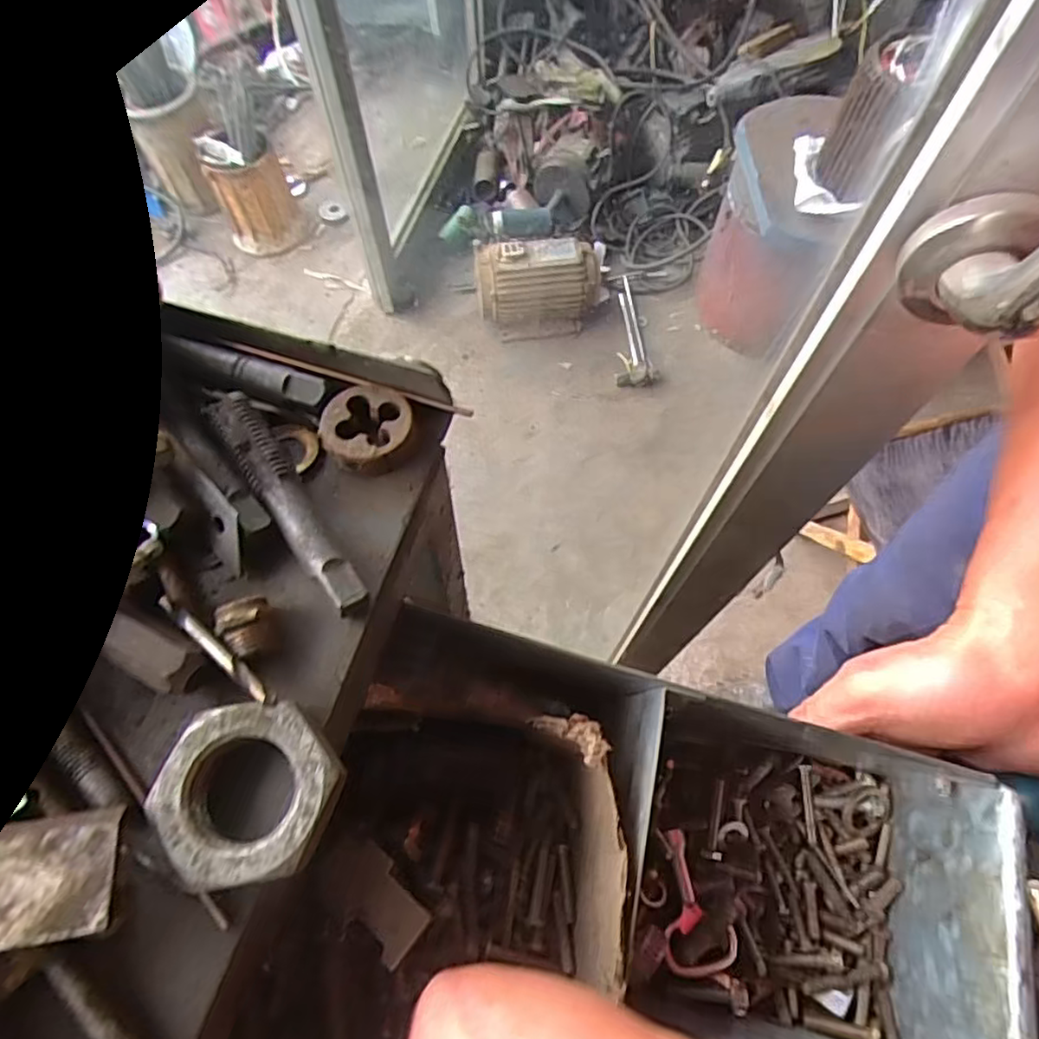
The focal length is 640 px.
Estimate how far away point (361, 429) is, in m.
0.201
